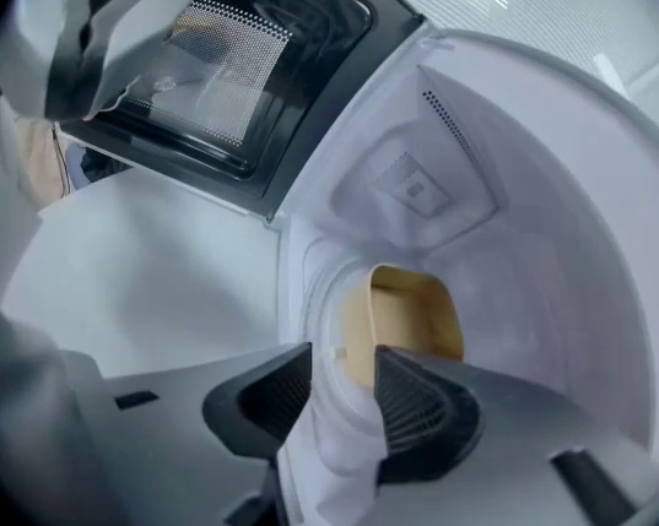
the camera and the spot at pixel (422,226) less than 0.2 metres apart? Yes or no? No
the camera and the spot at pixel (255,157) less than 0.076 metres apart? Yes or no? No
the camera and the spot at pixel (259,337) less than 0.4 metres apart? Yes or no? Yes
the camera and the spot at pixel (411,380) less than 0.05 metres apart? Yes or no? No
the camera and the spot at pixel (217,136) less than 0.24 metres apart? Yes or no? Yes
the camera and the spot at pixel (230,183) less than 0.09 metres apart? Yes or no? No
